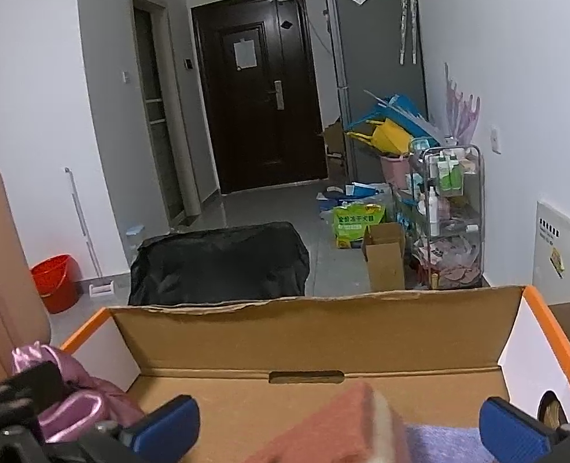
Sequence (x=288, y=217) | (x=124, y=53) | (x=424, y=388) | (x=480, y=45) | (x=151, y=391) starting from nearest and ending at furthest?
(x=424, y=388), (x=151, y=391), (x=480, y=45), (x=124, y=53), (x=288, y=217)

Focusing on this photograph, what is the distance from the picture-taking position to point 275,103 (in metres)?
4.44

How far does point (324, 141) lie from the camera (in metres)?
4.39

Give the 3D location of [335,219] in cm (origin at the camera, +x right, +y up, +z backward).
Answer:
(29.7, 7.4, -253.5)

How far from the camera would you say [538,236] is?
3.766 ft

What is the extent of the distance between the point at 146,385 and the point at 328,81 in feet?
14.37

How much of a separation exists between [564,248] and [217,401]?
3.435ft

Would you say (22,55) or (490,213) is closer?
(490,213)

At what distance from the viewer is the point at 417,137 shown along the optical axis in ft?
7.11

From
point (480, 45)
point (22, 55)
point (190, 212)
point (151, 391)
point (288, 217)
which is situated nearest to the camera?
point (151, 391)

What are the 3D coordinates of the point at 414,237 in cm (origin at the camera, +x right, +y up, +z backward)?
(61.6, -2.2, -200.2)

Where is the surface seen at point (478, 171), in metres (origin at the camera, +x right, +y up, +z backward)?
(0.795, 0.271, -1.664)

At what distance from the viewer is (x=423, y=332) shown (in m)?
0.28

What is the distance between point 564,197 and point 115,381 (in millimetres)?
1125

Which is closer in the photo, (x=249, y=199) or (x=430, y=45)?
(x=430, y=45)

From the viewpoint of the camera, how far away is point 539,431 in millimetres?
83

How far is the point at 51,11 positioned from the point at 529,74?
101.75 inches

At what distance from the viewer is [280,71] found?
433.5cm

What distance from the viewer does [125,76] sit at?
2830 millimetres

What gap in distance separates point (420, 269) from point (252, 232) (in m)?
1.17

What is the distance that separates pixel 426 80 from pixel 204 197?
8.588 feet

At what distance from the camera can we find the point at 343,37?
2.52 meters

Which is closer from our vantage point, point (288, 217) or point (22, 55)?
point (22, 55)
